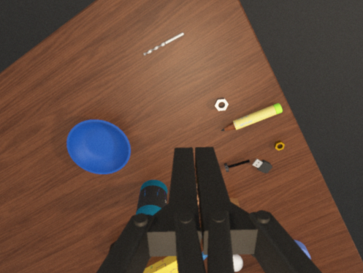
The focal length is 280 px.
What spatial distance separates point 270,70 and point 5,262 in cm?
60.2

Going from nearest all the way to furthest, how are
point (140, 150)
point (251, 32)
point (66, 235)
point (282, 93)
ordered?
point (251, 32) → point (282, 93) → point (140, 150) → point (66, 235)

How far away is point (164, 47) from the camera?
14.13 inches

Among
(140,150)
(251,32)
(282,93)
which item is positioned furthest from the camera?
(140,150)

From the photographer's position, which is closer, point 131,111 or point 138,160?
point 131,111

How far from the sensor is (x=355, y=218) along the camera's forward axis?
171.6cm

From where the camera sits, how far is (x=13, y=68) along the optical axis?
0.370 meters

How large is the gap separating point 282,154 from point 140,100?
235 millimetres

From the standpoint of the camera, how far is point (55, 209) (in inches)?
19.12

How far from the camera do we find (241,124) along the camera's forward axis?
396mm

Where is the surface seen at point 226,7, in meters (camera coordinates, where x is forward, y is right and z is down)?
(0.337, 0.054, -0.156)

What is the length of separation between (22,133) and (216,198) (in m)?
0.400

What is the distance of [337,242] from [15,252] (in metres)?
0.620

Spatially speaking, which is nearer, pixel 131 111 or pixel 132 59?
pixel 132 59

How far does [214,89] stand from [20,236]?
1.462 feet

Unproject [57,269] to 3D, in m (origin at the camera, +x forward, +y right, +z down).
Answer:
(0.561, -0.250, 0.268)

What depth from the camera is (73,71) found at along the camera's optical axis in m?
0.372

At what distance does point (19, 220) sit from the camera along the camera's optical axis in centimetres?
49.8

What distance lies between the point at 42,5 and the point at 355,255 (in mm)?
1336

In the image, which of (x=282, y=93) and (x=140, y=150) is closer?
(x=282, y=93)

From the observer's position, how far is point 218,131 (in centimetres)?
41.7

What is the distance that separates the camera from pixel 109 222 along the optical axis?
1.645ft

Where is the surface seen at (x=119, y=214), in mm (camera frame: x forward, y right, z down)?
(492, -110, 137)
